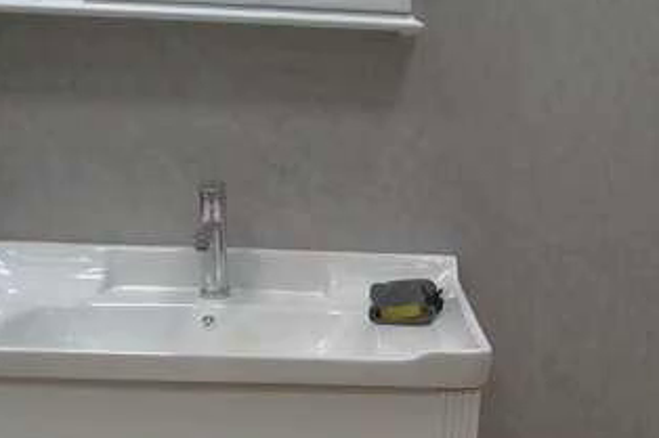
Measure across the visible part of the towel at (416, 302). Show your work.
True size ≈ 11.4 cm
Edges: (370, 302), (443, 302)
Size in the image = 443 − 370 = 73 px
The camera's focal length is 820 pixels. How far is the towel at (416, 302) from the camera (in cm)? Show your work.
Depth = focal length × true size ÷ size in the image = 820 × 11.4 ÷ 73 = 128.1 cm
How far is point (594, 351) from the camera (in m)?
1.499
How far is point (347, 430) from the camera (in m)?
1.014
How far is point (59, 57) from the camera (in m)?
1.321
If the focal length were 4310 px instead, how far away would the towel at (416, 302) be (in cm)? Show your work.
Depth = focal length × true size ÷ size in the image = 4310 × 11.4 ÷ 73 = 673.1 cm
